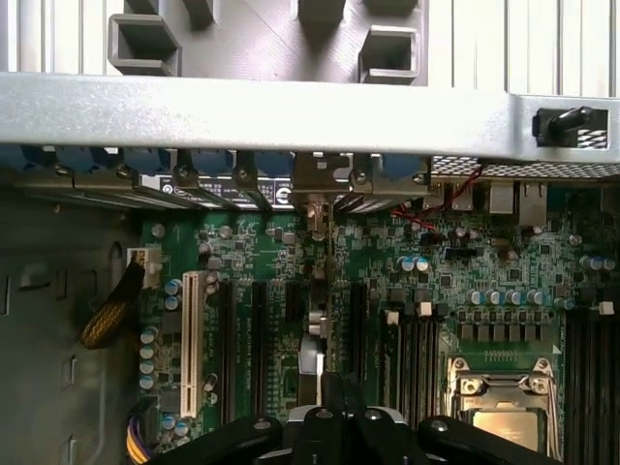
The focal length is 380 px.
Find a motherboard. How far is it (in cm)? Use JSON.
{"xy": [444, 314], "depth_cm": 22.5}
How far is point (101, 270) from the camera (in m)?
0.204
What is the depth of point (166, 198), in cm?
17.0
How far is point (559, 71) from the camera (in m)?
0.275
